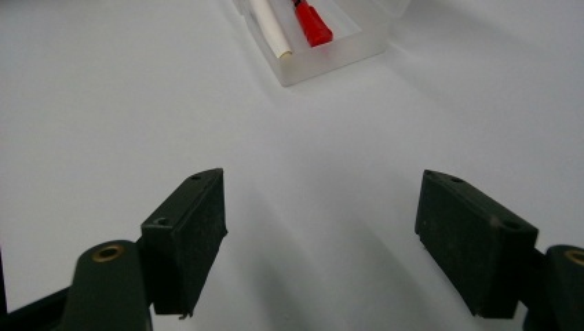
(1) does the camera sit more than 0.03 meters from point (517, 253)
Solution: Yes
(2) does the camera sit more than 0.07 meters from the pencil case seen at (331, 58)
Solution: Yes
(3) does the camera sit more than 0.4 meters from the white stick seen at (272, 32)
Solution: No
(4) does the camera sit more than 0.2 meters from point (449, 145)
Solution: No
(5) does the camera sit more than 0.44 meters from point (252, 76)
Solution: No
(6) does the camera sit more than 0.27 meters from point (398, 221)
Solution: No
